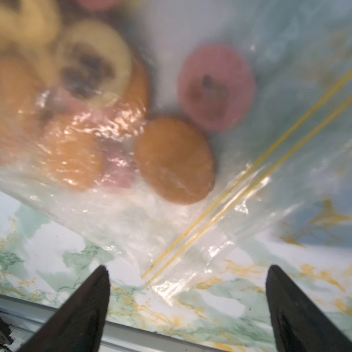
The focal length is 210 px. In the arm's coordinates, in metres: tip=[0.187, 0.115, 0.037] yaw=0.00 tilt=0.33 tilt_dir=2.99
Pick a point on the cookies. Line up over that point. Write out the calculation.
Cookies: pixel (174, 159)
Going straight down, the gripper lands at: (199, 232)
Gap right in the picture ~ -0.013 m
Gap up in the picture ~ 0.040 m
Picture right, in the arm's axes = (cos(yaw), sin(yaw)) = (cos(0.00), sin(0.00)) = (1.000, 0.000)
Picture up, in the arm's axes = (-sin(yaw), cos(yaw)) = (0.000, 1.000)
Move = gap right * picture right + gap up * picture up = -0.013 * (1.000, 0.000) + 0.040 * (0.000, 1.000) = (-0.013, 0.040) m
New position = tip + move = (0.187, 0.115) + (-0.013, 0.040) = (0.174, 0.155) m
Distance to move = sqrt((-0.013)**2 + 0.040**2) = 0.042 m
Already lined up (within 0.02 m)? 0.042 >= 0.02, so no
